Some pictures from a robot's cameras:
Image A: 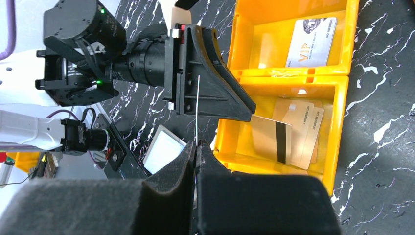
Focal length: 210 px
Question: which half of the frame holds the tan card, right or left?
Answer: right

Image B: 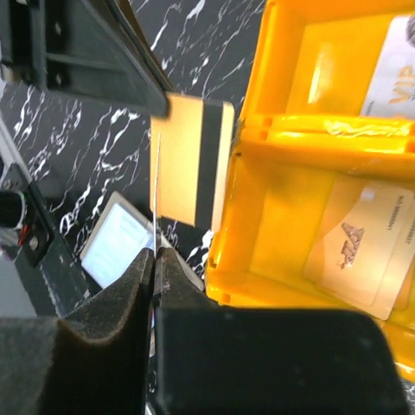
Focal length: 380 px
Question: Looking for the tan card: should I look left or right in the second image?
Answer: right

